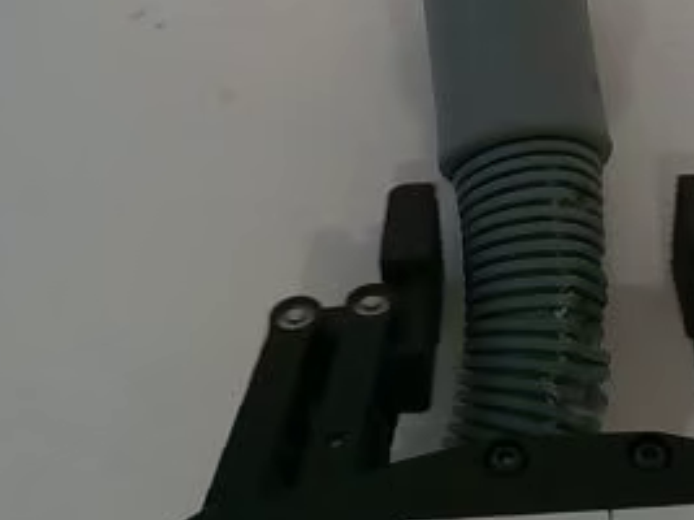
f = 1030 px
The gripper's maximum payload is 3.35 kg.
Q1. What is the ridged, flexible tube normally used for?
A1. A tube like this is normally used to carry air or fluid from one place to another.

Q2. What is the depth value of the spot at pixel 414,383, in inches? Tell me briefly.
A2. 6.1 inches from the camera.

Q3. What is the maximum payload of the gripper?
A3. The gripper's maximum payload is 3.35 kg.

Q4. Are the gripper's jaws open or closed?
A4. Open

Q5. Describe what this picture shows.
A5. A black robot gripper is positioned over a grey corrugated hose with a smooth end, lying on a pale surface.

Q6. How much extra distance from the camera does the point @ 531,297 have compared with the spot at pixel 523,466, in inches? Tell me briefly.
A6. 1.4 inches farther.

